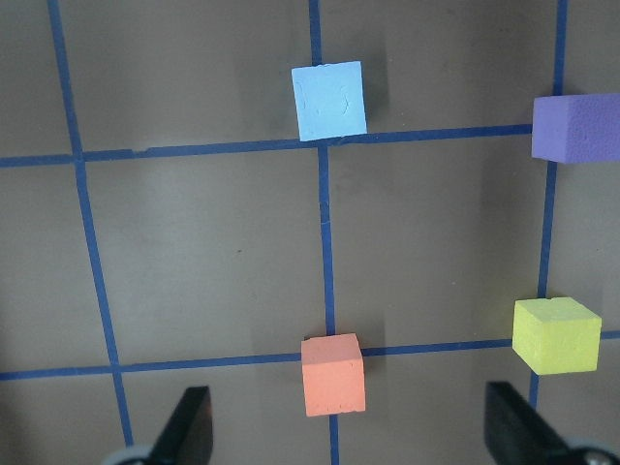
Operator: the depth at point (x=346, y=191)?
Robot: 46.6 cm
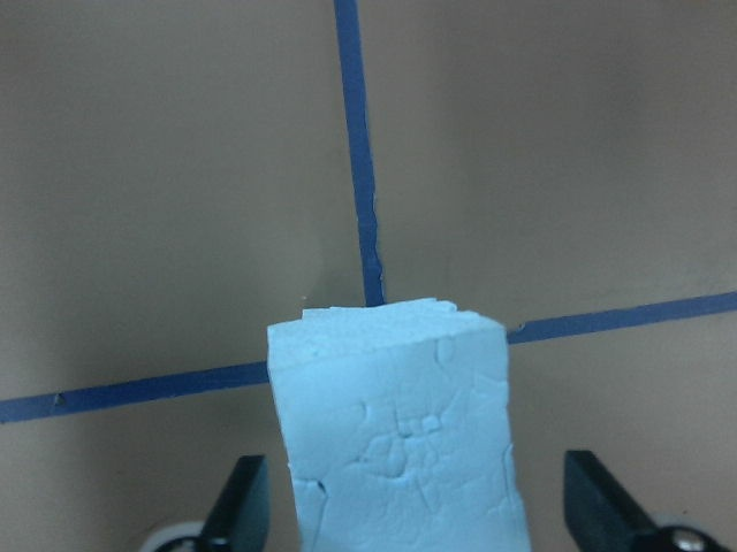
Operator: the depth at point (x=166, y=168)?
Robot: 22.3 cm
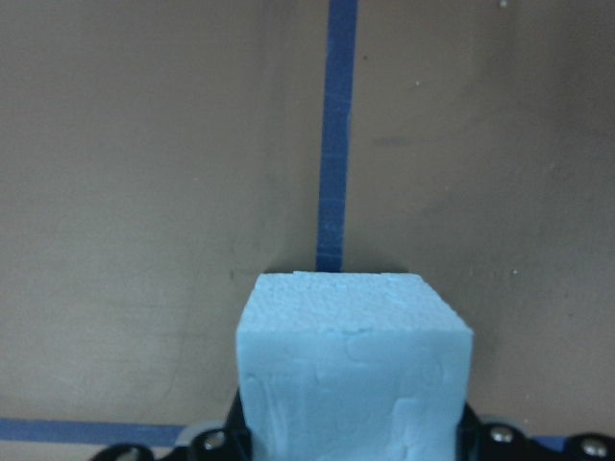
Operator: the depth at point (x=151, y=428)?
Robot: 18.0 cm
